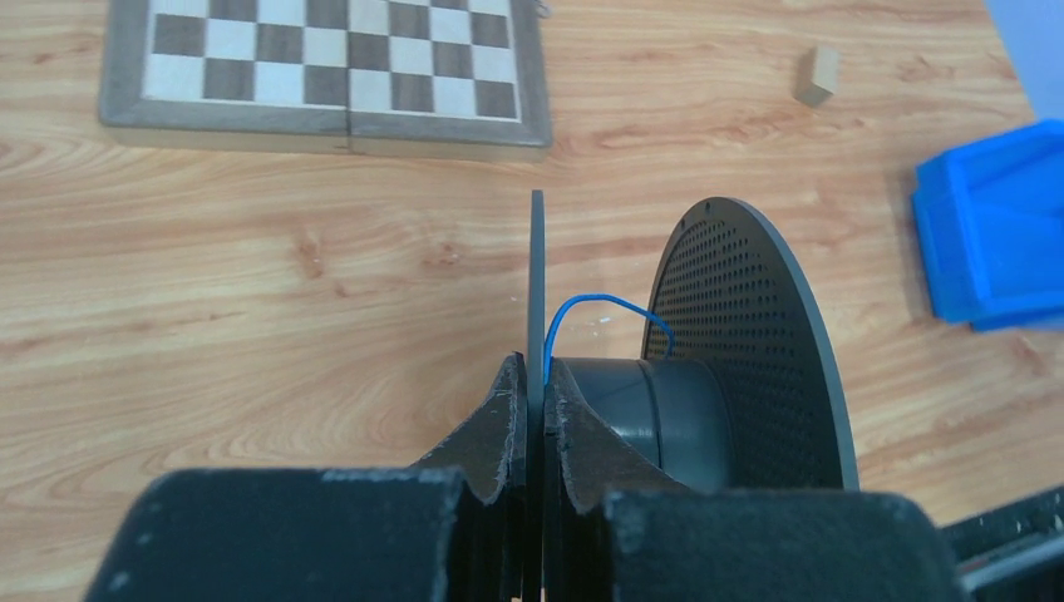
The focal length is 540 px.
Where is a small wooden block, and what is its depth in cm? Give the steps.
Position in the image: (818, 68)
Edges: (813, 106), (823, 45)
Apparent size = √((823 - 813)² + (106 - 45)²) = 62 px
True size ≈ 5.7 cm
Depth = focal length · true size / apparent size = 540 · 5.7 / 62 = 49.6 cm
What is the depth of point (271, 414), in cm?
32.7
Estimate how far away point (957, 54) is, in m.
0.605
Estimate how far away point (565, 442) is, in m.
0.089
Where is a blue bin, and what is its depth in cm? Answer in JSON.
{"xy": [988, 197], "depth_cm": 52.6}
